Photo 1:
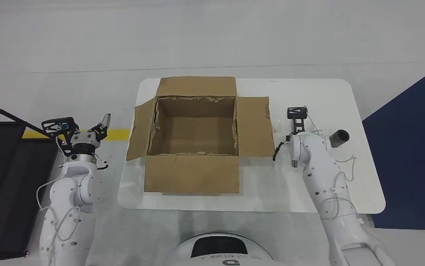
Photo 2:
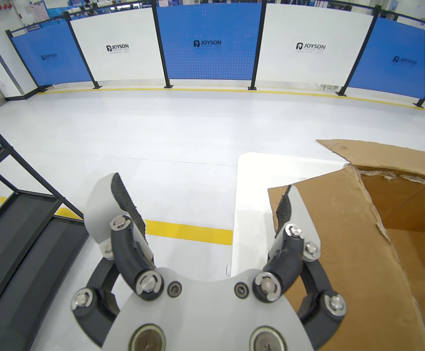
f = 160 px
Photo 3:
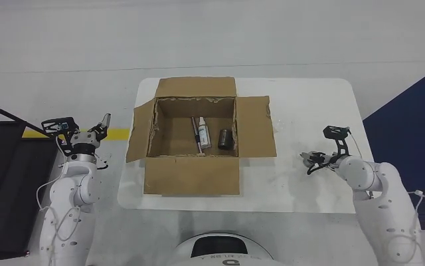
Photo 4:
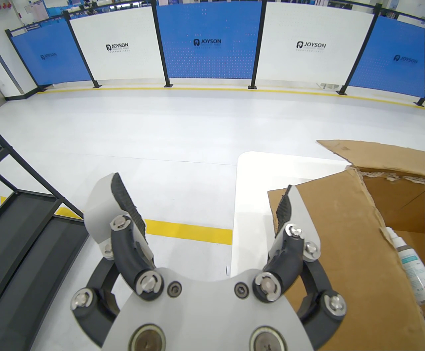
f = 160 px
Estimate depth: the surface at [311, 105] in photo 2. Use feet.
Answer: The camera is separated from the surface at [311, 105] in photo 2 by 7.3 feet.
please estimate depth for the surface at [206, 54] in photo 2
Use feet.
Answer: The depth of the surface at [206, 54] in photo 2 is 7.8 feet.
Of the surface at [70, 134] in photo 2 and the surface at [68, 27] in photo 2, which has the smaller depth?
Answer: Comparing the surface at [70, 134] in photo 2 with the surface at [68, 27] in photo 2, the nearer to the camera is the surface at [70, 134] in photo 2.
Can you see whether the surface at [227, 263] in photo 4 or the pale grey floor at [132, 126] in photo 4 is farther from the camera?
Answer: Between the surface at [227, 263] in photo 4 and the pale grey floor at [132, 126] in photo 4, the object deeper in the scene is the pale grey floor at [132, 126] in photo 4.
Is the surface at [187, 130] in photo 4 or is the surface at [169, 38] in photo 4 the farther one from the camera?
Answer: Comparing how far the surface at [187, 130] in photo 4 and the surface at [169, 38] in photo 4 are from the camera, the farther is the surface at [169, 38] in photo 4.
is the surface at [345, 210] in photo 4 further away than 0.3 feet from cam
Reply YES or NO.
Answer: YES
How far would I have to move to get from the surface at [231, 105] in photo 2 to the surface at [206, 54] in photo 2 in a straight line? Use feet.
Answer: In the real scene, the surface at [231, 105] in photo 2 and the surface at [206, 54] in photo 2 are separated by 3.2 feet, point to point.
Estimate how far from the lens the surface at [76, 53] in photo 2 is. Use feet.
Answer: From the lens, the surface at [76, 53] in photo 2 is about 8.4 feet away.
